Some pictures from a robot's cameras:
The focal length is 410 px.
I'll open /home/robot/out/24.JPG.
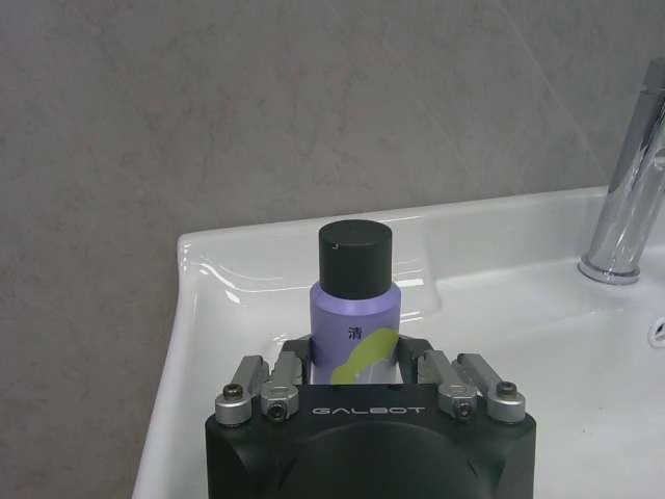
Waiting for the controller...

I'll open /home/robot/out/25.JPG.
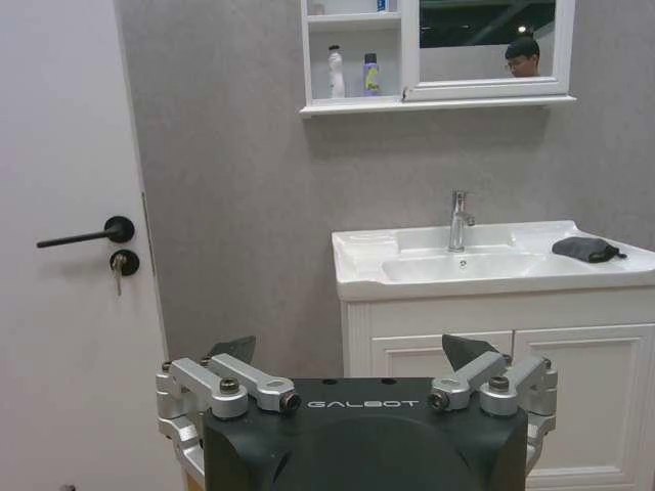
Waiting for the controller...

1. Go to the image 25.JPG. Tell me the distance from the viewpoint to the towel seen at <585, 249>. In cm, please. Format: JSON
{"estimate_cm": 13.8}
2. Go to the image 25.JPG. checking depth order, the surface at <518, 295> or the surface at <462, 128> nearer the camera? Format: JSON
{"estimate": "surface at <518, 295>"}
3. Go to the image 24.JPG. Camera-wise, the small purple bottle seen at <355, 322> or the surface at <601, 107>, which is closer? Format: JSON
{"estimate": "small purple bottle seen at <355, 322>"}
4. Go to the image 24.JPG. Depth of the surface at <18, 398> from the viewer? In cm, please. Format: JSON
{"estimate_cm": 37.3}
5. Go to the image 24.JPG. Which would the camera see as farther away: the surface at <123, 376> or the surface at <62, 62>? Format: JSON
{"estimate": "surface at <123, 376>"}
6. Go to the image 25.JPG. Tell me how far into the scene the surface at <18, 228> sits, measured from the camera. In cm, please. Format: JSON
{"estimate_cm": 12.9}
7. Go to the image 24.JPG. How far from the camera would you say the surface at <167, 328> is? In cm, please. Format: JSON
{"estimate_cm": 38.1}
